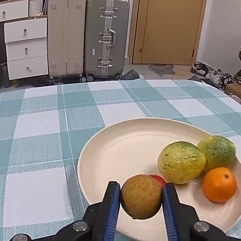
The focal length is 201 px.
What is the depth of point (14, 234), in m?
0.17
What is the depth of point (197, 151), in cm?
24.7
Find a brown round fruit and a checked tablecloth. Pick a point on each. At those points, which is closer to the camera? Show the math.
Brown round fruit: at (142, 197), depth ≈ 11.2 cm
Checked tablecloth: at (15, 166), depth ≈ 25.5 cm
Compare the depths: 11.2 < 25.5
Closer to the camera: brown round fruit
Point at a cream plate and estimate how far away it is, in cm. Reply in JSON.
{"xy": [113, 153], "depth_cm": 29.6}
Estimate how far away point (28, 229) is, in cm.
18.2
